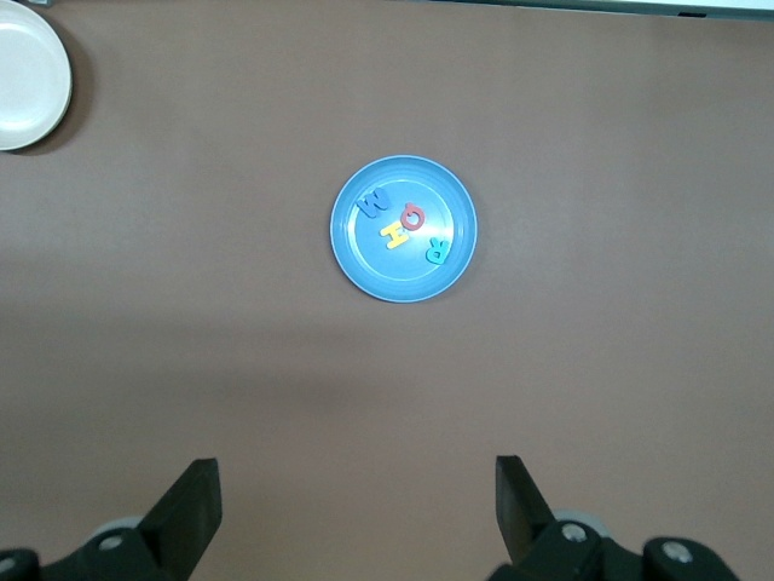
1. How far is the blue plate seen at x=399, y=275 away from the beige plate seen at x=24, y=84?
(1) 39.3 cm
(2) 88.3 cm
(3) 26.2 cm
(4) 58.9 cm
4
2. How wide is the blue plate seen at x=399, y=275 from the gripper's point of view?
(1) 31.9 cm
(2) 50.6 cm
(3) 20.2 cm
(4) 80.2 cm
3
